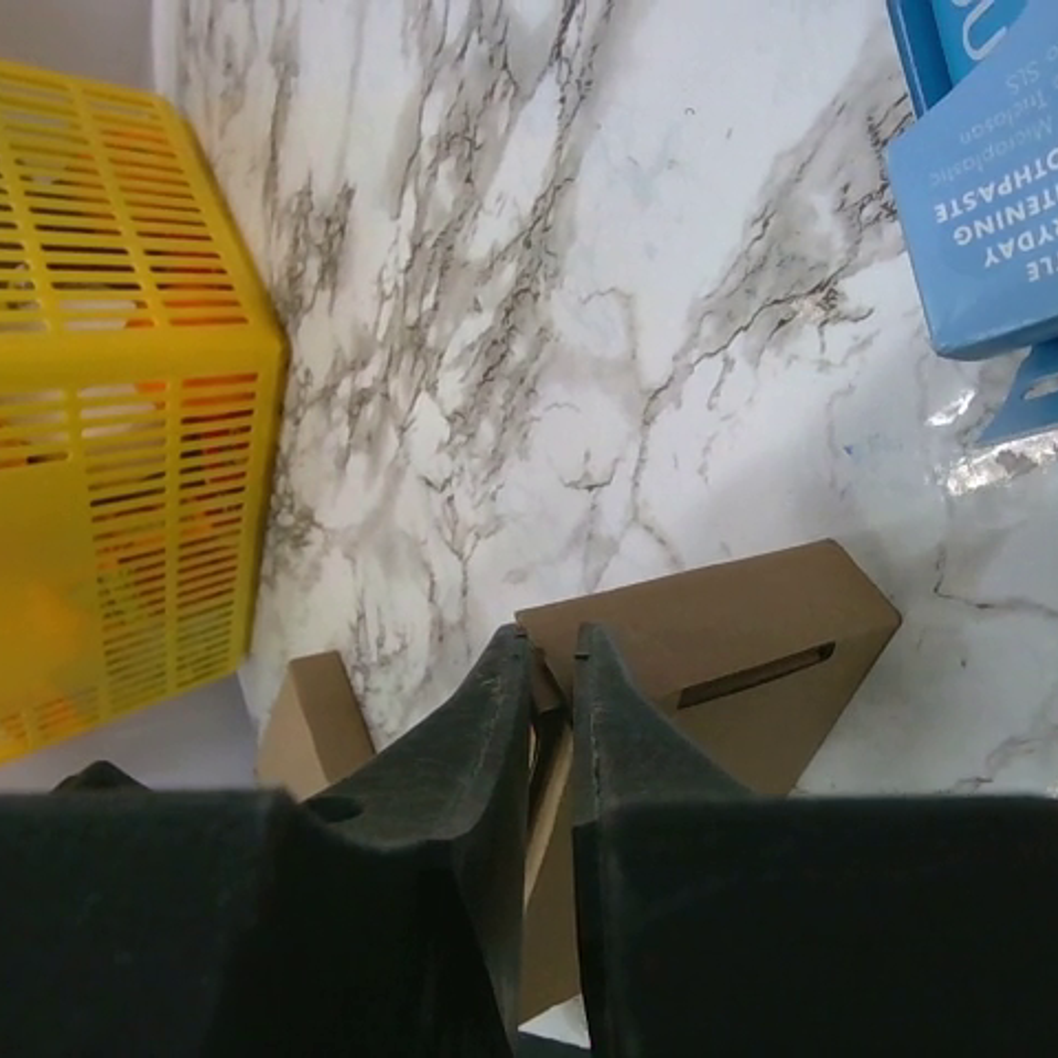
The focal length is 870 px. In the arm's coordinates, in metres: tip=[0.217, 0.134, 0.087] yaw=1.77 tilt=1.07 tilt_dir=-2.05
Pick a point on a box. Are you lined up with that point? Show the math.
Box: at (752, 649)
Where the gripper would land if lowered vertically: (701, 606)
Error right in the image: about 0.008 m
Error up in the image: about -0.008 m
Image right, in the arm's axes = (cos(yaw), sin(yaw)) = (cos(1.77), sin(1.77)) = (-0.198, 0.980)
Image up, in the arm's axes = (-sin(yaw), cos(yaw)) = (-0.980, -0.198)
Move = error right * image right + error up * image up = 0.008 * (-0.198, 0.980) + (-0.008) * (-0.980, -0.198) = (0.006, 0.009) m
Target = tip + move = (0.217, 0.134) + (0.006, 0.009) = (0.223, 0.143) m
Length of the move = sqrt(0.006^2 + 0.009^2) = 0.011 m
Lined up (within 0.02 m)? 0.011 < 0.02, so yes
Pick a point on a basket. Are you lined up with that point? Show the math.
Basket: at (87, 347)
Where the gripper would land if lowered vertically: (701, 606)
Error right in the image: about -0.376 m
Error up in the image: about 0.034 m
Image right, in the arm's axes = (cos(yaw), sin(yaw)) = (cos(1.77), sin(1.77)) = (-0.198, 0.980)
Image up, in the arm's axes = (-sin(yaw), cos(yaw)) = (-0.980, -0.198)
Move = error right * image right + error up * image up = -0.376 * (-0.198, 0.980) + 0.034 * (-0.980, -0.198) = (0.041, -0.375) m
Target = tip + move = (0.217, 0.134) + (0.041, -0.375) = (0.258, -0.241) m
Length of the move = sqrt(0.041^2 + (-0.375)^2) = 0.377 m
Lined up (within 0.02 m)? 0.377 >= 0.02, so no
